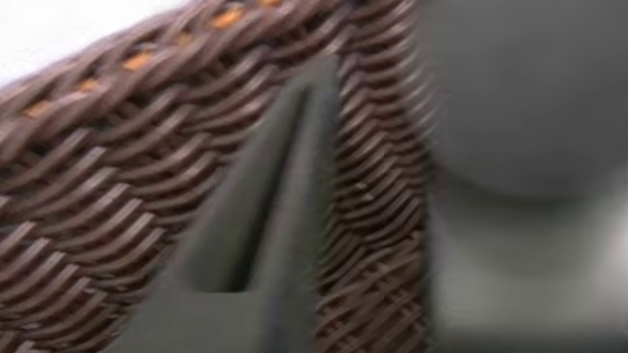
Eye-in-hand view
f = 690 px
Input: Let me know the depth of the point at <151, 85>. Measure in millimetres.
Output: 145 mm
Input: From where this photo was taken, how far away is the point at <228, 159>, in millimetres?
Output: 168 mm
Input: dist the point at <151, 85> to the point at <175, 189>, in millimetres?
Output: 30 mm
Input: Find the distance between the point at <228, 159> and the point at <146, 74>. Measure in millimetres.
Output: 32 mm
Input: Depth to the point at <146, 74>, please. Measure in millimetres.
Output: 144 mm
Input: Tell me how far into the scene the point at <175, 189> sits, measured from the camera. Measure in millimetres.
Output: 167 mm
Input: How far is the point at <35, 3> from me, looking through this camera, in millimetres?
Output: 139 mm
